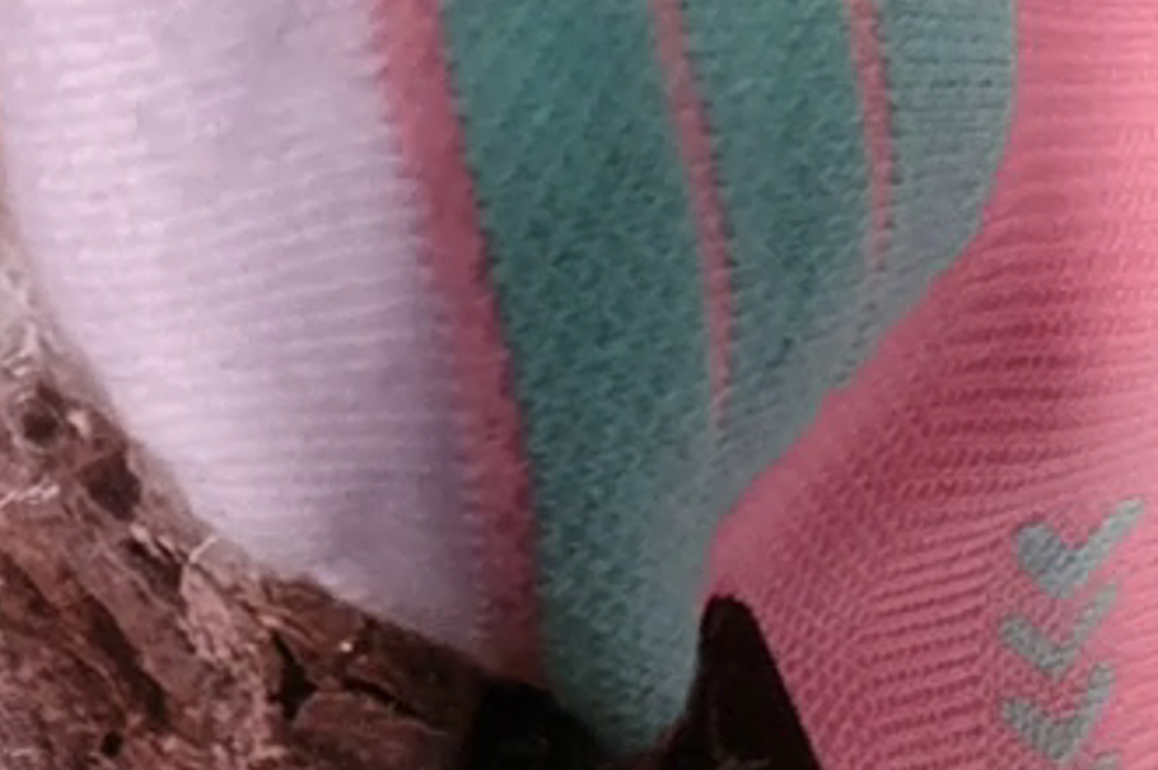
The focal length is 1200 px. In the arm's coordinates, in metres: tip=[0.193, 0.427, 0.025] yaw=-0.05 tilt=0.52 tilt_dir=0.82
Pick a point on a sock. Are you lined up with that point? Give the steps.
Sock: at (1086, 302)
Where the gripper would land: (624, 663)
Gap right in the picture: about 0.040 m
Gap up in the picture: about 0.022 m
Picture right, in the arm's axes = (cos(yaw), sin(yaw)) = (cos(-0.05), sin(-0.05)) = (0.999, -0.050)
Picture up, in the arm's axes = (-sin(yaw), cos(yaw)) = (0.050, 0.999)
Move = gap right * picture right + gap up * picture up = 0.040 * (0.999, -0.050) + 0.022 * (0.050, 0.999) = (0.041, 0.020) m
Target = tip + move = (0.193, 0.427) + (0.041, 0.020) = (0.234, 0.447) m
Distance to move = sqrt(0.041^2 + 0.020^2) = 0.046 m
Lined up (within 0.02 m)? 0.046 >= 0.02, so no
